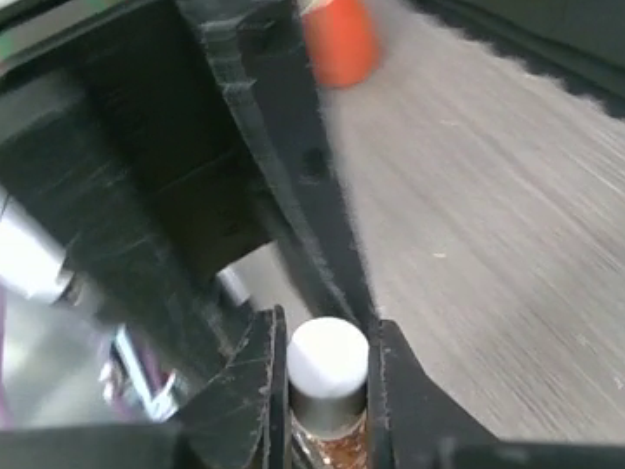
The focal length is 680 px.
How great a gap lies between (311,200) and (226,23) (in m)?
0.043

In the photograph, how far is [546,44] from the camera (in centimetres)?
51.4

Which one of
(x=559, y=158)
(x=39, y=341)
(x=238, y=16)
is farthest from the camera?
(x=39, y=341)

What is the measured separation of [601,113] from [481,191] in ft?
0.330

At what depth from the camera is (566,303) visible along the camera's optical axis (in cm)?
43.8

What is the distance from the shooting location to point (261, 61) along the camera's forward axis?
13.1 cm

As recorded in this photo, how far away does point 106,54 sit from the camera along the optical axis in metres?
0.129

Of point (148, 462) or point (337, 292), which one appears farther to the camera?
point (337, 292)

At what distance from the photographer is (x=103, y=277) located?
5.45 inches

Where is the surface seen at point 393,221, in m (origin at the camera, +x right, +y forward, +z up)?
(0.063, 0.527, 0.010)

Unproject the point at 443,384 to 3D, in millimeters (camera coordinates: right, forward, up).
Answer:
(90, 458, -102)

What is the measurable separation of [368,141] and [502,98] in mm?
114

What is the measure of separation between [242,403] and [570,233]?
1.336 feet

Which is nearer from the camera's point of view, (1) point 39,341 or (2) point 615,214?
(2) point 615,214

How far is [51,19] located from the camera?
128mm

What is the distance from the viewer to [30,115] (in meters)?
0.118

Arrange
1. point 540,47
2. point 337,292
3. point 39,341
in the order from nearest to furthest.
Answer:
point 337,292 → point 540,47 → point 39,341

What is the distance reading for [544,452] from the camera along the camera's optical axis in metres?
0.033

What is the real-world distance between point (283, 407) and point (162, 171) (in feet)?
0.275

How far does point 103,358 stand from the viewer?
2.043 ft

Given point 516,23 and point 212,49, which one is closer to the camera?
point 212,49

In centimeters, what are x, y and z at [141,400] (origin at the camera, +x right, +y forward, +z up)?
(-14.4, 58.0, -14.1)

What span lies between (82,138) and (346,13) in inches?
17.36
